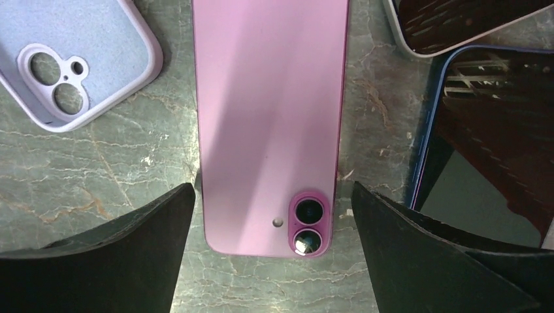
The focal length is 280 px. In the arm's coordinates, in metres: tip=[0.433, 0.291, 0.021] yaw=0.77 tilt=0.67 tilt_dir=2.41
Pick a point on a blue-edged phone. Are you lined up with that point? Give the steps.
Blue-edged phone: pixel (483, 169)
Going straight down, the gripper lands at: (271, 190)
Offset right in the image ≈ 0.104 m
Offset up in the image ≈ 0.013 m
Image right, in the arm's axes = (cos(yaw), sin(yaw)) = (cos(0.77), sin(0.77)) = (0.718, 0.696)
Image up, in the arm's axes = (-sin(yaw), cos(yaw)) = (-0.696, 0.718)
Move = offset right × image right + offset up × image up = 0.104 × (0.718, 0.696) + 0.013 × (-0.696, 0.718) = (0.066, 0.082) m
New position = tip + move = (0.433, 0.291) + (0.066, 0.082) = (0.499, 0.373) m
Length of the move = √(0.066² + 0.082²) = 0.105 m
Lined up (within 0.02 m)? 0.105 ≥ 0.02, so no
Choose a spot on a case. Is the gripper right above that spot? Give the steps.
Case: pixel (95, 34)
Going straight down, the gripper lands at: (271, 190)
Offset right in the image ≈ -0.087 m
Offset up in the image ≈ 0.080 m
Image right, in the arm's axes = (cos(yaw), sin(yaw)) = (cos(0.77), sin(0.77)) = (0.718, 0.696)
Image up, in the arm's axes = (-sin(yaw), cos(yaw)) = (-0.696, 0.718)
Move = offset right × image right + offset up × image up = -0.087 × (0.718, 0.696) + 0.080 × (-0.696, 0.718) = (-0.118, -0.003) m
New position = tip + move = (0.433, 0.291) + (-0.118, -0.003) = (0.315, 0.288) m
Length of the move = √((-0.118)² + (-0.003)²) = 0.118 m
Lined up (within 0.02 m)? 0.118 ≥ 0.02, so no
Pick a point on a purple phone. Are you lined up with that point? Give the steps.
Purple phone: pixel (270, 42)
Going straight down, the gripper lands at: (271, 190)
Offset right in the image ≈ 0.000 m
Offset up in the image ≈ 0.074 m
Image right, in the arm's axes = (cos(yaw), sin(yaw)) = (cos(0.77), sin(0.77)) = (0.718, 0.696)
Image up, in the arm's axes = (-sin(yaw), cos(yaw)) = (-0.696, 0.718)
Move = offset right × image right + offset up × image up = 0.000 × (0.718, 0.696) + 0.074 × (-0.696, 0.718) = (-0.052, 0.053) m
New position = tip + move = (0.433, 0.291) + (-0.052, 0.053) = (0.381, 0.344) m
Length of the move = √((-0.052)² + 0.053²) = 0.074 m
Lined up (within 0.02 m)? 0.074 ≥ 0.02, so no
